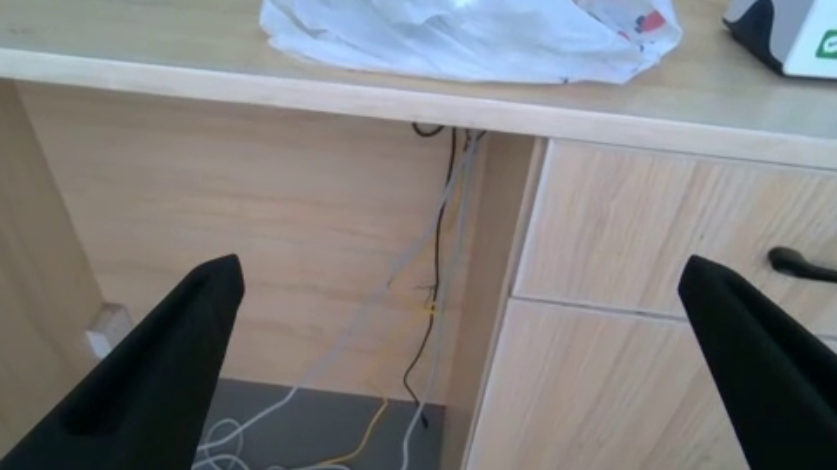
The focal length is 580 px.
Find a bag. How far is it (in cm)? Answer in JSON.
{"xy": [460, 14], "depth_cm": 28.6}
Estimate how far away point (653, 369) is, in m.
0.424
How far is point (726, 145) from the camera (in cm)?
31.6
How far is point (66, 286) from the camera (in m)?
1.047
